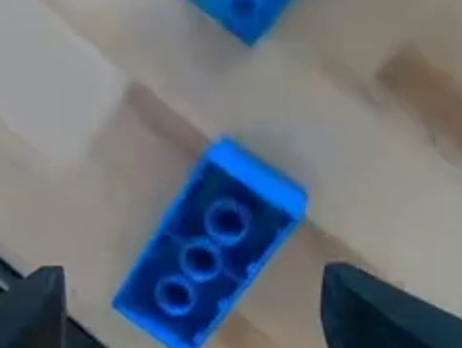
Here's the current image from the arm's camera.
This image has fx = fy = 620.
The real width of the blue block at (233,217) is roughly 0.032 m.
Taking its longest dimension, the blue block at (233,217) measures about 0.066 m.
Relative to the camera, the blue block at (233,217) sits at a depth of 0.185 m.
